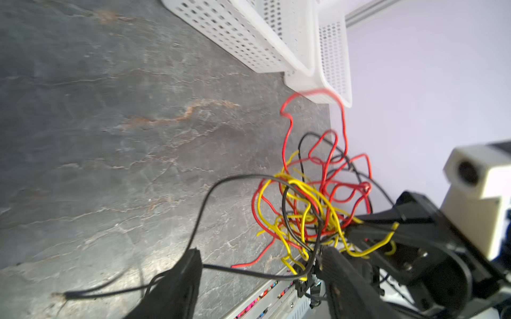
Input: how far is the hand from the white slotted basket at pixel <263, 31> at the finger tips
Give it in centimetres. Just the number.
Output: 21.1
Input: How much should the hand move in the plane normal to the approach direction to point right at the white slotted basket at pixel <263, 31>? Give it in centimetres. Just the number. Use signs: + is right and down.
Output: 0.8, -11.5
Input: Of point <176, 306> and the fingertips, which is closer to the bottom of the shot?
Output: point <176, 306>
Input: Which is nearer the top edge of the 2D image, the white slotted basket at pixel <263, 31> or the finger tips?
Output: the white slotted basket at pixel <263, 31>
